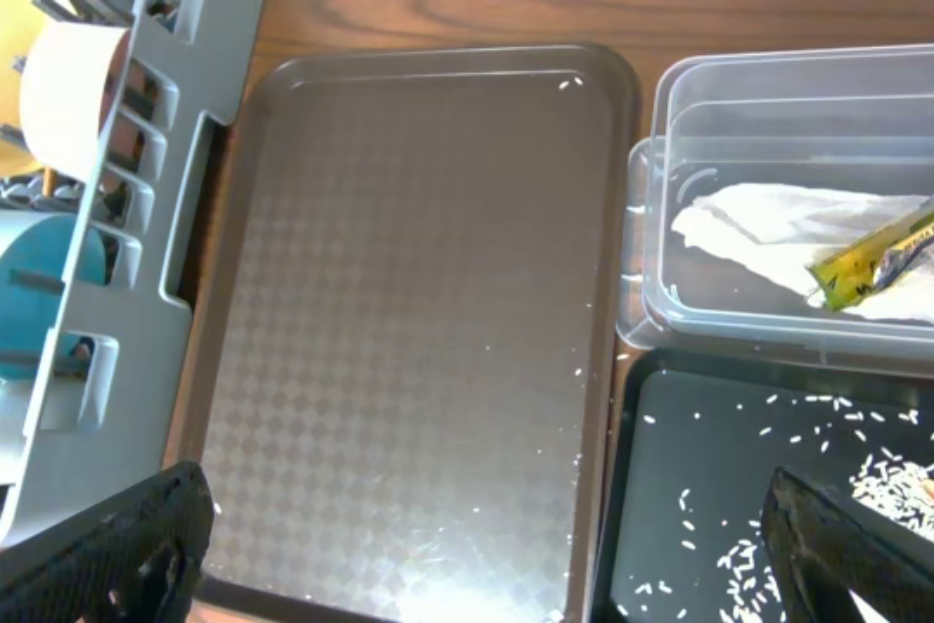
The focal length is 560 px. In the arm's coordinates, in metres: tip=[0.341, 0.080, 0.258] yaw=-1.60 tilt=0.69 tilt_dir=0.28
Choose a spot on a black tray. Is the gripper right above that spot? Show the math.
Black tray: pixel (704, 456)
Where the gripper would land: (588, 459)
Offset right in the picture ≈ 0.067 m
Offset up in the picture ≈ 0.003 m
Picture right, in the arm's axes = (cos(yaw), sin(yaw)) = (cos(-1.60), sin(-1.60)) = (-0.029, -1.000)
Picture up, in the arm's axes = (-sin(yaw), cos(yaw)) = (1.000, -0.029)
Move = offset right · picture right + offset up · picture up = 0.067 · (-0.029, -1.000) + 0.003 · (1.000, -0.029) = (0.001, -0.067) m
Goal = tip + move = (0.341, 0.080) + (0.001, -0.067) = (0.342, 0.013) m
Length of the move = √(0.001² + (-0.067)²) = 0.067 m
Lined up (within 0.02 m)? 0.067 ≥ 0.02, so no
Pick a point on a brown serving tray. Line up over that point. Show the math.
Brown serving tray: pixel (398, 383)
Where the gripper would land: (588, 459)
Offset right in the picture ≈ -0.125 m
Offset up in the picture ≈ 0.049 m
Picture right, in the arm's axes = (cos(yaw), sin(yaw)) = (cos(-1.60), sin(-1.60)) = (-0.029, -1.000)
Picture up, in the arm's axes = (-sin(yaw), cos(yaw)) = (1.000, -0.029)
Move = offset right · picture right + offset up · picture up = -0.125 · (-0.029, -1.000) + 0.049 · (1.000, -0.029) = (0.053, 0.124) m
Goal = tip + move = (0.341, 0.080) + (0.053, 0.124) = (0.394, 0.204) m
Length of the move = √(0.053² + 0.124²) = 0.135 m
Lined up already (within 0.02 m)? 0.135 ≥ 0.02, so no
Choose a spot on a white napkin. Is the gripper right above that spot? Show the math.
White napkin: pixel (767, 225)
Where the gripper would land: (588, 459)
Offset right in the picture ≈ 0.108 m
Offset up in the picture ≈ 0.132 m
Picture right, in the arm's axes = (cos(yaw), sin(yaw)) = (cos(-1.60), sin(-1.60)) = (-0.029, -1.000)
Picture up, in the arm's axes = (-sin(yaw), cos(yaw)) = (1.000, -0.029)
Move = offset right · picture right + offset up · picture up = 0.108 · (-0.029, -1.000) + 0.132 · (1.000, -0.029) = (0.129, -0.112) m
Goal = tip + move = (0.341, 0.080) + (0.129, -0.112) = (0.470, -0.032) m
Length of the move = √(0.129² + (-0.112)²) = 0.171 m
Lined up (within 0.02 m)? 0.171 ≥ 0.02, so no
